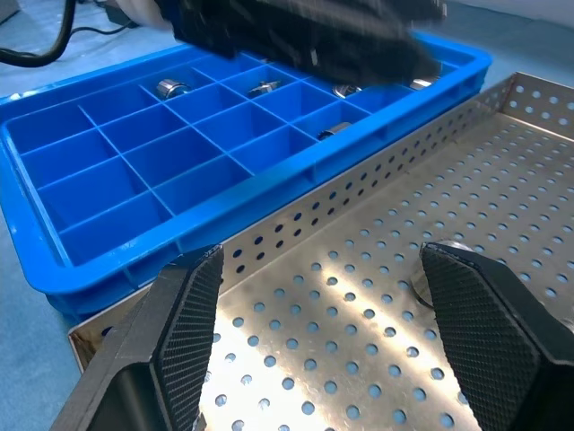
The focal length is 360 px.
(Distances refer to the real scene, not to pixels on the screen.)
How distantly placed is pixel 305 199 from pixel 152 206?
0.327ft

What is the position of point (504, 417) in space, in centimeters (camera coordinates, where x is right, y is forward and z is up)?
(4.2, 6.6, -3.8)

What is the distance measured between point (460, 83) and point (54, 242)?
33.1 centimetres

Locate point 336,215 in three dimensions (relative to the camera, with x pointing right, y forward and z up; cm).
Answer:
(4.0, 26.0, 0.0)

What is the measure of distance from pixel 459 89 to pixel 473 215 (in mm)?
126

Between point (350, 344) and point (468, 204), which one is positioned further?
point (468, 204)

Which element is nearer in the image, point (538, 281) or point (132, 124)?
point (538, 281)

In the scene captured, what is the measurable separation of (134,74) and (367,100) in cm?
22.4

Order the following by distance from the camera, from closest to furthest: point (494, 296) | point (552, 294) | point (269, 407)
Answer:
point (494, 296)
point (269, 407)
point (552, 294)

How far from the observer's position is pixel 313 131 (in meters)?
0.305

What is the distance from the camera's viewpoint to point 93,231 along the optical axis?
213 millimetres

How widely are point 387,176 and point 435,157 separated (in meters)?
0.060

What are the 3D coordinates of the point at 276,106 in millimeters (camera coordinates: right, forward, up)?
(-5, 329, 101)

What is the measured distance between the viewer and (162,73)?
352mm

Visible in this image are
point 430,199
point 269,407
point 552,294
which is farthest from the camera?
point 430,199

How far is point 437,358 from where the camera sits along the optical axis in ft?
0.622

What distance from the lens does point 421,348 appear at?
7.63 inches

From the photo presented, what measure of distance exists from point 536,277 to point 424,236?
0.072m

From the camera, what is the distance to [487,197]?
275 millimetres

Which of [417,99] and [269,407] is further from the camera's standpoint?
[417,99]

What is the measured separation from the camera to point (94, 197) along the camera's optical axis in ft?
0.824

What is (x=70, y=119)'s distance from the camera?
31.4 centimetres

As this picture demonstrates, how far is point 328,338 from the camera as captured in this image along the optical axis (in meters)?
0.201
